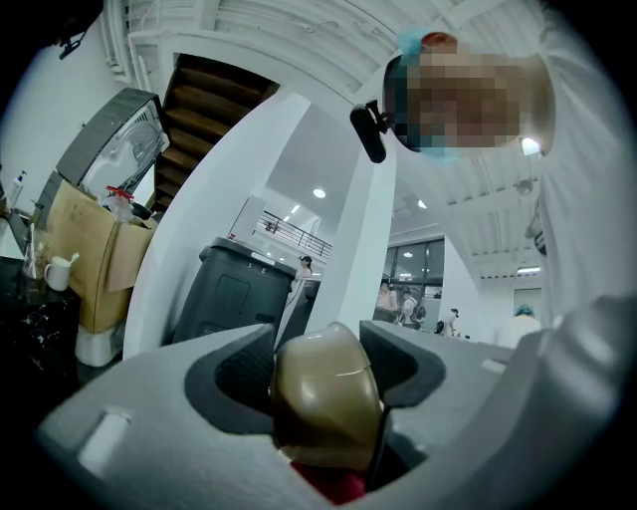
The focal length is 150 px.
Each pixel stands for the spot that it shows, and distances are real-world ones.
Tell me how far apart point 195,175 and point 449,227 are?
2924mm

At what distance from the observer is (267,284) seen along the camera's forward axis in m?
0.799

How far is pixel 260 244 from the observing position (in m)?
4.998

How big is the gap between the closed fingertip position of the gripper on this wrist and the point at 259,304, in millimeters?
764

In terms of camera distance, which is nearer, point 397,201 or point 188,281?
point 188,281

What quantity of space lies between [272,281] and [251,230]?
54.31 inches

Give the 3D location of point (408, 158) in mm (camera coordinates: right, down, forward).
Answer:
(923, -956, 1252)

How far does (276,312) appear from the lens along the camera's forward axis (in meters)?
0.832

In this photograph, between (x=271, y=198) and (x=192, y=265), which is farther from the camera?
(x=271, y=198)

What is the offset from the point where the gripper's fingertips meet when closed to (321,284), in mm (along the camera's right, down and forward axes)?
(14, 125, 716)

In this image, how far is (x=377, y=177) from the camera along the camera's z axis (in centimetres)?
83.6

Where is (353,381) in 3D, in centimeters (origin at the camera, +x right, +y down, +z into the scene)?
(1.8, 6.4, 6.0)

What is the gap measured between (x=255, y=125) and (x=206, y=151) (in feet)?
3.644

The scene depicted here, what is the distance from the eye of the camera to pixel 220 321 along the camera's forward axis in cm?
63.8

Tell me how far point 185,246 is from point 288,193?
552.6 cm

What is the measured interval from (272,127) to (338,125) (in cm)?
314.2

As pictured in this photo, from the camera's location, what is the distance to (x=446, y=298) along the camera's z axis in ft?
13.318

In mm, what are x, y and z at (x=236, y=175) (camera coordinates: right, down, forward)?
(-612, -576, 976)

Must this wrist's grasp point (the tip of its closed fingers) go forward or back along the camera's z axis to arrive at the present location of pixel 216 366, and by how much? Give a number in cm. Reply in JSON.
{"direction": "back", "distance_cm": 6.9}

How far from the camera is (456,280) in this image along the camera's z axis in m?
3.975

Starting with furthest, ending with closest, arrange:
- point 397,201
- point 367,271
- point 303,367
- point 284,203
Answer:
point 284,203 > point 397,201 > point 367,271 > point 303,367

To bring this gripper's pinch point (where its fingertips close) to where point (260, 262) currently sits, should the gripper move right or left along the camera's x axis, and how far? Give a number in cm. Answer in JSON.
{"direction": "left", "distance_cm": 31.3}

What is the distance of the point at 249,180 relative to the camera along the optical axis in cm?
148.2

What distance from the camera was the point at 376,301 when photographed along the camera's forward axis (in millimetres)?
704

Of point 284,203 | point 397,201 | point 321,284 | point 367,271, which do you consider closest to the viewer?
point 367,271

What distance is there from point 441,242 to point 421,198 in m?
4.687

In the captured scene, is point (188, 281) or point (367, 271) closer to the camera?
point (367, 271)
